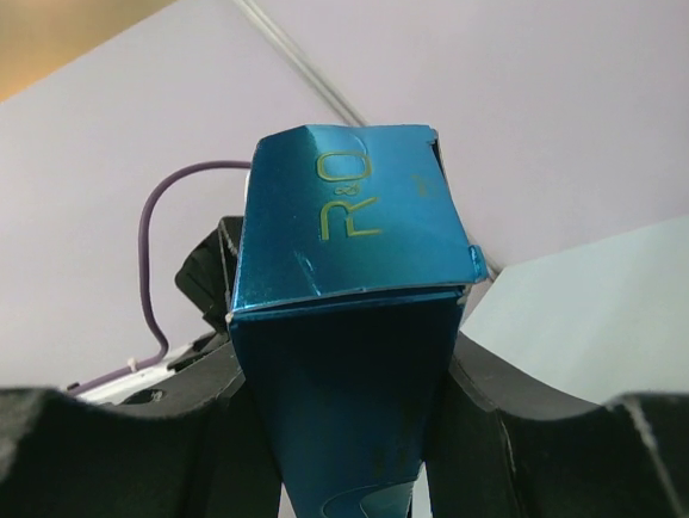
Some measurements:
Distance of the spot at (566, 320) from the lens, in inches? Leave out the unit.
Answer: 28.1
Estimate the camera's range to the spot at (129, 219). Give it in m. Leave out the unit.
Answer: 0.937
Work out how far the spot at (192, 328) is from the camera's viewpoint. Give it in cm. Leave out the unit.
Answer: 93.3
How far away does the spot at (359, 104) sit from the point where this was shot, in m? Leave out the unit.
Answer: 1.046
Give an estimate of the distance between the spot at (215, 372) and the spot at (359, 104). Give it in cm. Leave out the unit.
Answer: 103.3
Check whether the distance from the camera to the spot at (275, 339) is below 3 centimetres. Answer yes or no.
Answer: no
